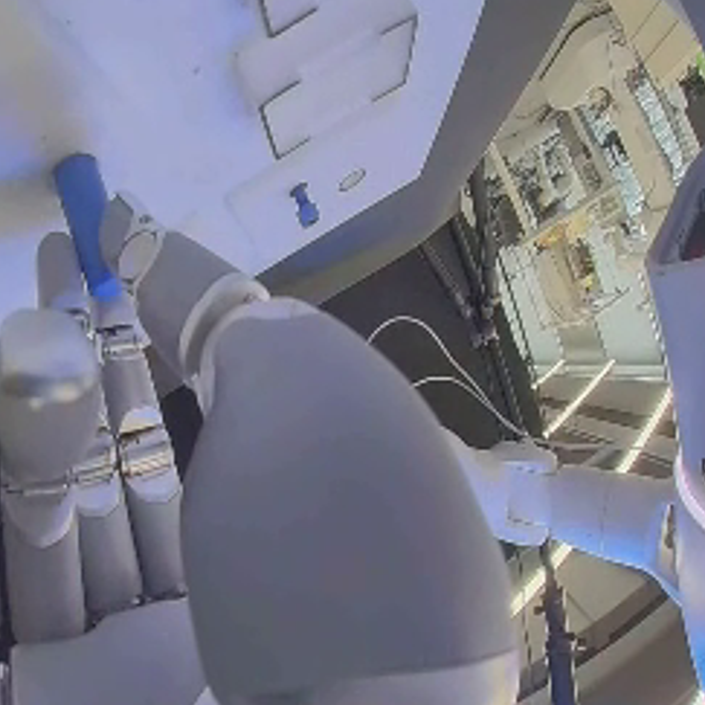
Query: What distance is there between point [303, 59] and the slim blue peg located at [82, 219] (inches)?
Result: Around 3.5 in
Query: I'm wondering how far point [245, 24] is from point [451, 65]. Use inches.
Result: Around 6.0 in
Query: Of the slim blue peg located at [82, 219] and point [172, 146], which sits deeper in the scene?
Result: Point [172, 146]
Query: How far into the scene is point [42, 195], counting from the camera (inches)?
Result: Around 4.5 in
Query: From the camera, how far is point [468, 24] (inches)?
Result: Around 7.6 in
